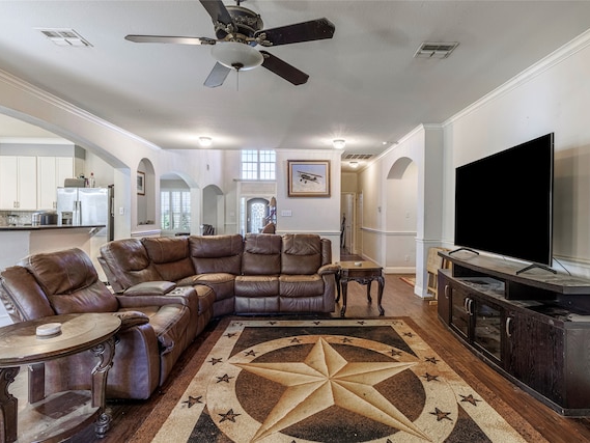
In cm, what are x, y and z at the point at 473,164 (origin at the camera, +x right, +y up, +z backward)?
(193, 62, -318)

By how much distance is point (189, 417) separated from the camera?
1.92 metres

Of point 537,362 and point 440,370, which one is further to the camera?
point 440,370

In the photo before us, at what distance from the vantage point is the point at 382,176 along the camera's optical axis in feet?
22.6

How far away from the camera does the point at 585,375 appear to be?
1839 mm

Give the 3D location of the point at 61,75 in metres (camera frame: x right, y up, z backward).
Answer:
(-2.32, 1.46, -3.09)

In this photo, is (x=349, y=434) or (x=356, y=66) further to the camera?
(x=356, y=66)

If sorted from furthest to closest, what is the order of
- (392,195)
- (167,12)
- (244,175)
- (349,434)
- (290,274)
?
1. (244,175)
2. (392,195)
3. (290,274)
4. (167,12)
5. (349,434)

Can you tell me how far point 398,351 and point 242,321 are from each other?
1.82 m

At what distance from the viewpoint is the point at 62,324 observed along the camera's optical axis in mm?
1830

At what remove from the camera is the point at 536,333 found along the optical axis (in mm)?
2031

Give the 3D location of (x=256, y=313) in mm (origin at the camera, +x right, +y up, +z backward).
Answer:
(-478, -1170, -3842)

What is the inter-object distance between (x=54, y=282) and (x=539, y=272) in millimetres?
3666

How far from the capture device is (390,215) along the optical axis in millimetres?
6555

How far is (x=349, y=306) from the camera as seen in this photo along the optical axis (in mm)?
4202

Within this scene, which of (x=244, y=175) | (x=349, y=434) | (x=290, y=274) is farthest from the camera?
(x=244, y=175)

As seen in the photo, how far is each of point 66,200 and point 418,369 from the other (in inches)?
253

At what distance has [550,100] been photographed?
257 cm

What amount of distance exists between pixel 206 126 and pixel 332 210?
295 cm

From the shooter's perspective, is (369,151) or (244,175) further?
(244,175)

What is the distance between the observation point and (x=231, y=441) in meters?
1.71

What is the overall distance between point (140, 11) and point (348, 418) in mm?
2982

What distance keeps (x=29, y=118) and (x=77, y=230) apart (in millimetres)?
1770
